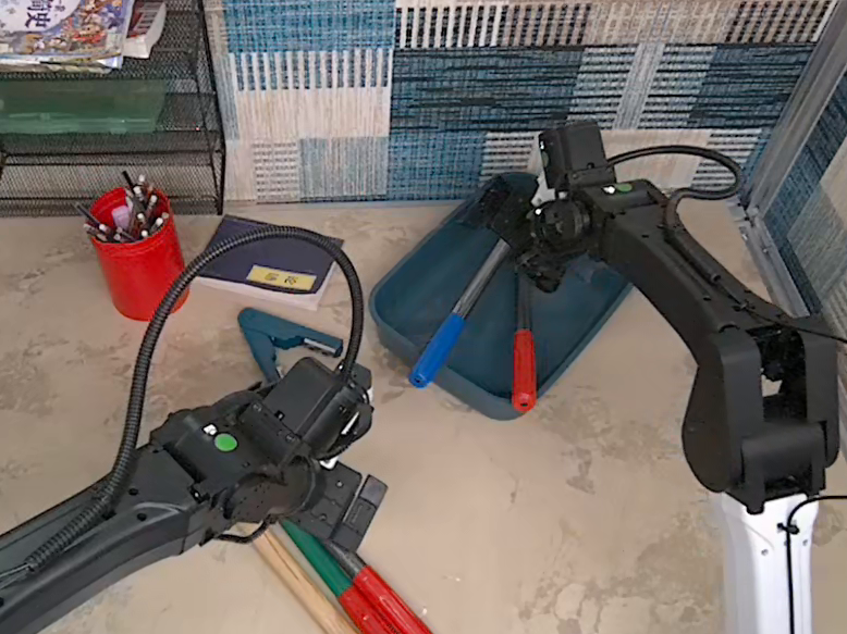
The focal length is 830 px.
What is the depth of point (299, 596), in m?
0.859
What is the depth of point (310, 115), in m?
1.151
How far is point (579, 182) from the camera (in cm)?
82.2
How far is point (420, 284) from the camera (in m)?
1.087
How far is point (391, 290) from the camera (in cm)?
106.4
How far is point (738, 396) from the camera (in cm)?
59.1
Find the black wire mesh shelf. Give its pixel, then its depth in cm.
(185, 150), 118.2 cm
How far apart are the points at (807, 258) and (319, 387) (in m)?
0.884
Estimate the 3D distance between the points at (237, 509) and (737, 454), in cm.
36.1
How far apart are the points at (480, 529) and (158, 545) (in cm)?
49.7
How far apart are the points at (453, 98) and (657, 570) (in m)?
0.645
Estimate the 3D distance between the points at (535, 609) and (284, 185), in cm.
68.3
